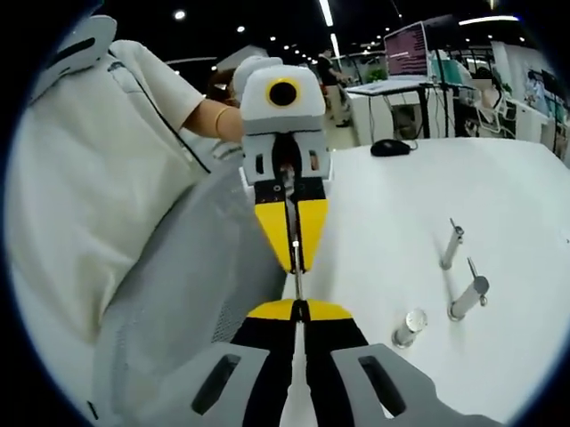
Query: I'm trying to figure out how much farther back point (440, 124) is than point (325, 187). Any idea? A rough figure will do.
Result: 1181 mm
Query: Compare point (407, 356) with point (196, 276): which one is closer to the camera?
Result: point (407, 356)
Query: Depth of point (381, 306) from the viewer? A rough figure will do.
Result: 178 mm
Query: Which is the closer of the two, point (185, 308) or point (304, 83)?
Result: point (304, 83)
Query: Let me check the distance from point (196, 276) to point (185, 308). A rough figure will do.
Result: 44 mm
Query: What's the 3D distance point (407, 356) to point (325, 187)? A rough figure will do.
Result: 185 mm
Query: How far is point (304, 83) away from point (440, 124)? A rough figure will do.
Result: 2092 mm
